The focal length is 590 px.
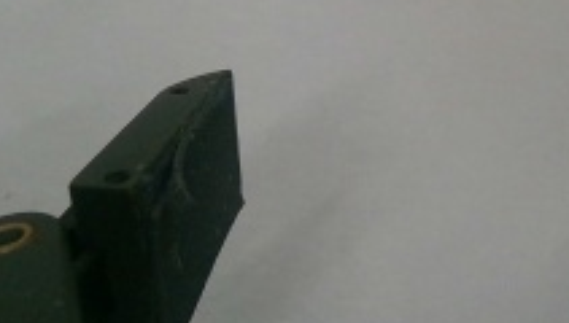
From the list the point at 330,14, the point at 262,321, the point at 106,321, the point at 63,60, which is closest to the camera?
the point at 106,321

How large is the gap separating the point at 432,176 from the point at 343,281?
0.046 m

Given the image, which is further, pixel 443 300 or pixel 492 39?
pixel 492 39

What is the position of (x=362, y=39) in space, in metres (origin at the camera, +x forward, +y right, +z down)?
(0.202, 0.028, -0.043)

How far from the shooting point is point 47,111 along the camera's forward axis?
165mm

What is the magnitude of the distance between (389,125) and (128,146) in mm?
123

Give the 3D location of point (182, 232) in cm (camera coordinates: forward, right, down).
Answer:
(8.1, -1.3, 0.9)

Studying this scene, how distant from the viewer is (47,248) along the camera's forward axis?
0.225 feet

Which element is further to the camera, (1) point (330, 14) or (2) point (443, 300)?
(1) point (330, 14)

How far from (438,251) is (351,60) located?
70 millimetres

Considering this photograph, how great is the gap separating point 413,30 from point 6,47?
0.425 ft

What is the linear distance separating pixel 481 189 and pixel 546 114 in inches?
1.88

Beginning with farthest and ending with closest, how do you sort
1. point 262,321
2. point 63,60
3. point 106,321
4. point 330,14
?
point 330,14 > point 63,60 > point 262,321 > point 106,321

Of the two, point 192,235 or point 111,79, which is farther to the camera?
point 111,79

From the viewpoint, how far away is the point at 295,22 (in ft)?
0.647

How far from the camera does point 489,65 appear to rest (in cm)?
21.0

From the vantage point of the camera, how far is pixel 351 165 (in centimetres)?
17.8

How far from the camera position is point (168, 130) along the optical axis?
0.080 m

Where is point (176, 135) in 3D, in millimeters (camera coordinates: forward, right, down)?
(80, -14, -4)

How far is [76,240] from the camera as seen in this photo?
0.074 meters

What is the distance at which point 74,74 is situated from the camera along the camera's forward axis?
171 millimetres

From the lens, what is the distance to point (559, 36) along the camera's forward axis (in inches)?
8.96

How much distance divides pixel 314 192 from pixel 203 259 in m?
0.085
